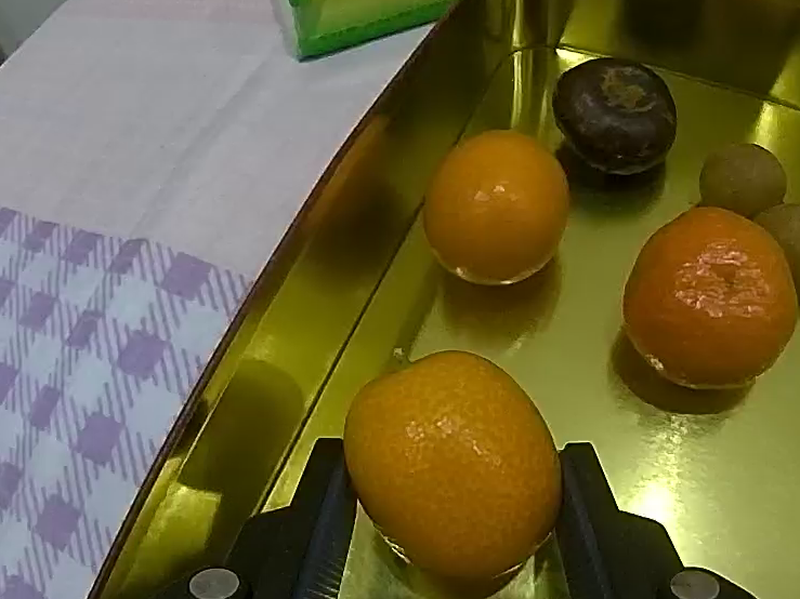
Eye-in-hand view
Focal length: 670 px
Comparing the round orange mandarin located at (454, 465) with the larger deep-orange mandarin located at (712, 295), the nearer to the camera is the round orange mandarin.
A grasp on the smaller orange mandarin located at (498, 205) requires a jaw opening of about 3.4 centimeters.
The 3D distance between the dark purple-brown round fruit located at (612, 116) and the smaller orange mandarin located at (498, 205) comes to 5.1 centimeters.
